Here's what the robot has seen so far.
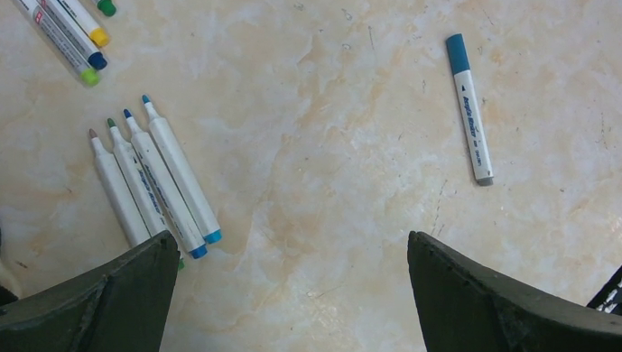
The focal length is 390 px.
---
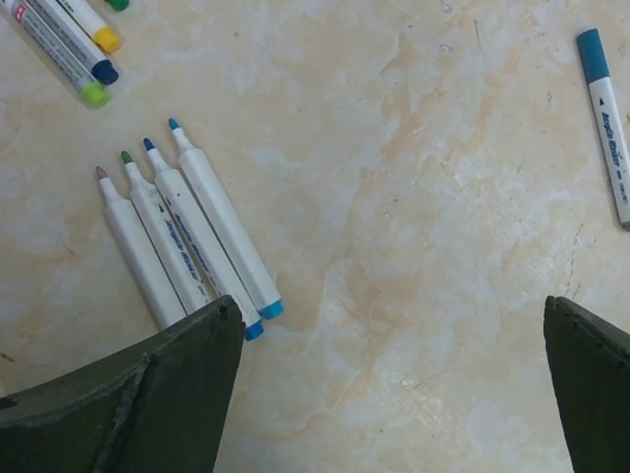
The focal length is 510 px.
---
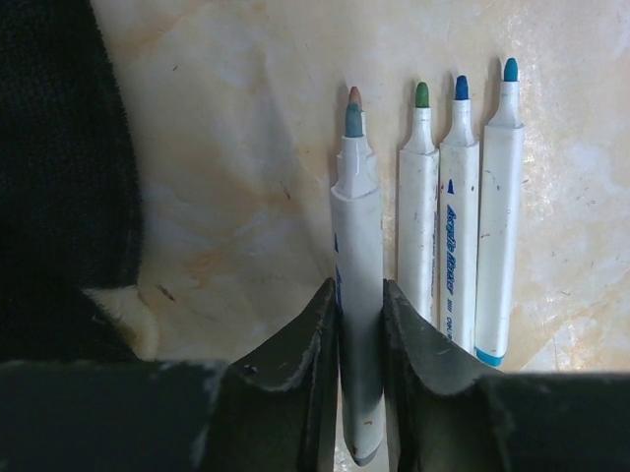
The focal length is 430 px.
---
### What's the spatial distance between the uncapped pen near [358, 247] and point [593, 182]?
About 9.4 cm, straight-line.

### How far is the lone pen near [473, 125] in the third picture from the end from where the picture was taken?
31.2 cm, roughly.

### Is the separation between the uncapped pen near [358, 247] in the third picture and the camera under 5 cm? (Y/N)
N

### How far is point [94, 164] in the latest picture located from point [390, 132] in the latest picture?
8.8 cm or so.

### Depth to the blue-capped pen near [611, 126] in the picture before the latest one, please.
Roughly 27.9 cm.

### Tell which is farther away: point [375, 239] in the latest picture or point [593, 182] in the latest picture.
It's point [593, 182] in the latest picture.

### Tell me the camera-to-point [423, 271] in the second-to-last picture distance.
Around 27.6 cm.

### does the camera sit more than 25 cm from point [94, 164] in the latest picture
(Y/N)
N

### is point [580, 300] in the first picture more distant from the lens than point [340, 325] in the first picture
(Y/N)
Y

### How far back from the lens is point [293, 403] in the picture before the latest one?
Its depth is about 26.7 cm.

